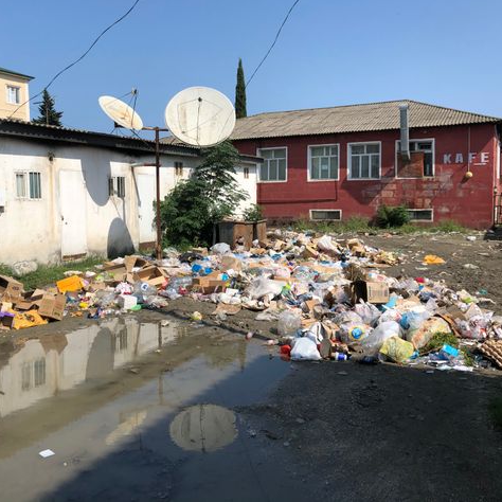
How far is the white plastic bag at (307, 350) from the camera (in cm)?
613.3
